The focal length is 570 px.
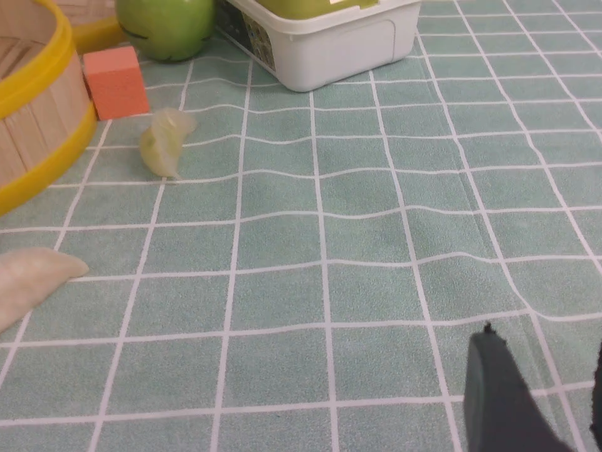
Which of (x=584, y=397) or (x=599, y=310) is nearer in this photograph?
(x=584, y=397)

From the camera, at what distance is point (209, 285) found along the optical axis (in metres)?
0.292

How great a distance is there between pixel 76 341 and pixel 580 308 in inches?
9.43

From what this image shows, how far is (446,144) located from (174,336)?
21.7cm

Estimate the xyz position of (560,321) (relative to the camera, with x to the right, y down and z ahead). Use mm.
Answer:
(123, 45, 264)

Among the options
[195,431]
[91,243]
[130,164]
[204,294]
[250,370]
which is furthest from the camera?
[130,164]

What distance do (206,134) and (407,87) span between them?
6.20 inches

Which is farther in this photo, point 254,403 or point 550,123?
point 550,123

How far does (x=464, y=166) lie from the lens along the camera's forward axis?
357 mm

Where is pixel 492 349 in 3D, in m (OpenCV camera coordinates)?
(0.034, 0.022, 0.100)

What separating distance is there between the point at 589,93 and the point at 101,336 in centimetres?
37.2

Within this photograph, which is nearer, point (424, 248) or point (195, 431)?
point (195, 431)

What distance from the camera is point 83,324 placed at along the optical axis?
0.278 metres

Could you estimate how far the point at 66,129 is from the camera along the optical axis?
36.6 cm

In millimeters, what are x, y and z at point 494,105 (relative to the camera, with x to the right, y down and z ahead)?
(140, -87, 410)

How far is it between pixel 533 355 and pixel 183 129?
257 mm

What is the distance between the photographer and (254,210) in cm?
33.3

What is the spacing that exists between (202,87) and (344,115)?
115 mm

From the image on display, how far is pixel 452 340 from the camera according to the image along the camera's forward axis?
0.259m

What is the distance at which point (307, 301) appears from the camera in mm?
281

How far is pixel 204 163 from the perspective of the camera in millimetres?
370

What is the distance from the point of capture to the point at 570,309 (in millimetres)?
269

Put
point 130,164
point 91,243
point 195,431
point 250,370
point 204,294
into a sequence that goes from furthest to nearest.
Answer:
point 130,164, point 91,243, point 204,294, point 250,370, point 195,431
